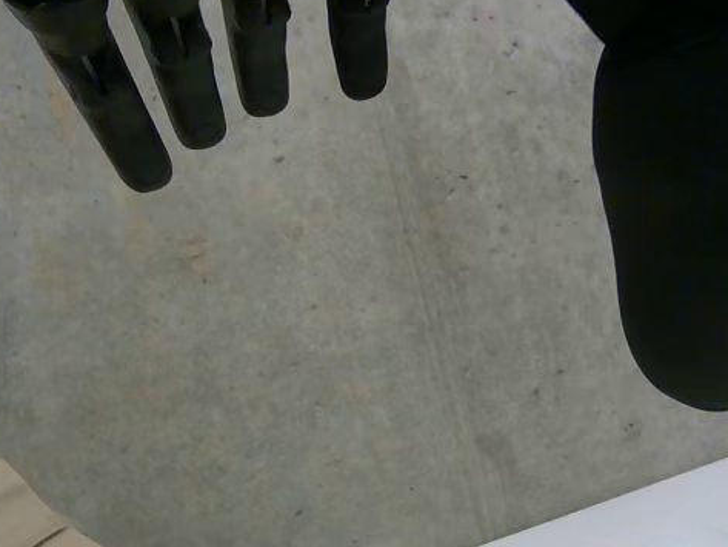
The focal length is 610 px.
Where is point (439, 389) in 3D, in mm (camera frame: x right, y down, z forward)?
(88, 135, 700)

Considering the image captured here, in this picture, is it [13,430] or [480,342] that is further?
[480,342]

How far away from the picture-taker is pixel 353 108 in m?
0.717

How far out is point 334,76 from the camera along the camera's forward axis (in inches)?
28.20

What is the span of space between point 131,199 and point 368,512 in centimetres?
43.4

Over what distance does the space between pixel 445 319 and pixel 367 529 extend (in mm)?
255

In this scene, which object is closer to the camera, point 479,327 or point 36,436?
point 36,436

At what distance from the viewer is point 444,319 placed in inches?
27.95

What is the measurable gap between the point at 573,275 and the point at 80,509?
61.9 centimetres

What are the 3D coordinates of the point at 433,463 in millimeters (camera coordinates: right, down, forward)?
(80, 220, 690)

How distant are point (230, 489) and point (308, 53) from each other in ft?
1.641

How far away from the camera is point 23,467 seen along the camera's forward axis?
0.611m

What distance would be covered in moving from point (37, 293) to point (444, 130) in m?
0.489

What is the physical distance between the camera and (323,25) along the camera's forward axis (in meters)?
0.720

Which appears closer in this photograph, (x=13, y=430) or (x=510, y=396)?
(x=13, y=430)

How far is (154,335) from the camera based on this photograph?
649 millimetres

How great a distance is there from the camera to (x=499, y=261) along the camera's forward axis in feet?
2.396

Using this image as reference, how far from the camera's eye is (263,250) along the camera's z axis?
680 millimetres

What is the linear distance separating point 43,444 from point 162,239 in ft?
0.805

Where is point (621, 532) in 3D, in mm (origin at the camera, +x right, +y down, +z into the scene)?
(274, 276, 623)

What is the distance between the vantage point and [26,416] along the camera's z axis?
0.618 meters
